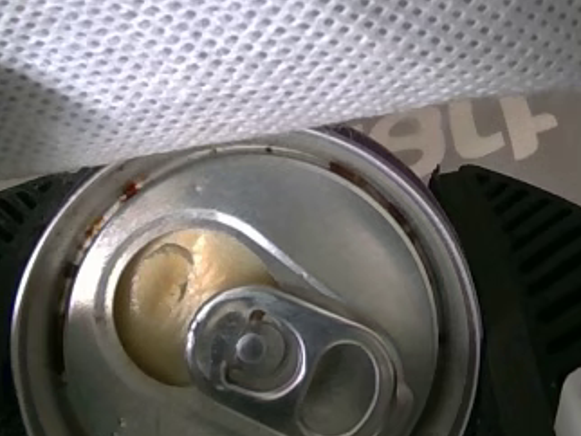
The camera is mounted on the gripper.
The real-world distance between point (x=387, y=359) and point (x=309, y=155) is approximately three centimetres.
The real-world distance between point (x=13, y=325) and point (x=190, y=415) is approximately two centimetres.
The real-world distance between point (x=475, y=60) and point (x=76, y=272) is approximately five centimetres.
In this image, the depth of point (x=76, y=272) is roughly nine centimetres.
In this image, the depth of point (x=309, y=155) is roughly nine centimetres.
